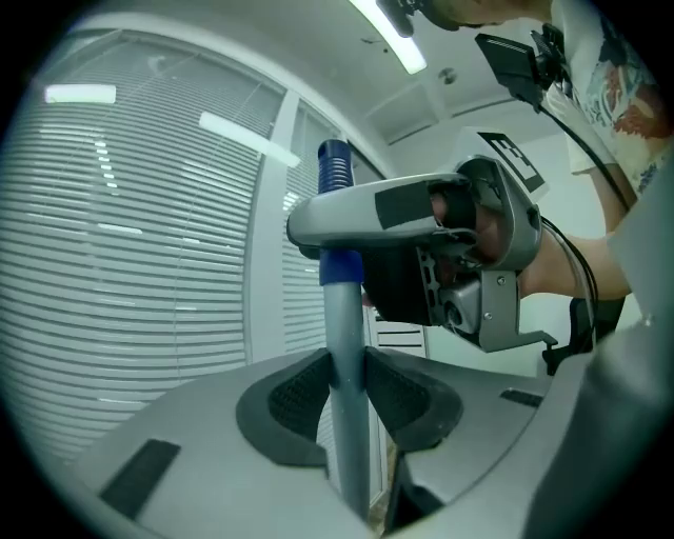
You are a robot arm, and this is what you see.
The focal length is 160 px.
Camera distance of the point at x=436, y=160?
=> approximately 181.4 cm
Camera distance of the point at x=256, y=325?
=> approximately 34.0 cm
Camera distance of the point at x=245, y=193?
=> approximately 40.2 cm
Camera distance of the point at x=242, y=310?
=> approximately 33.9 cm
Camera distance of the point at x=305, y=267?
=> approximately 50.1 cm
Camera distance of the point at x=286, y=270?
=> approximately 44.7 cm
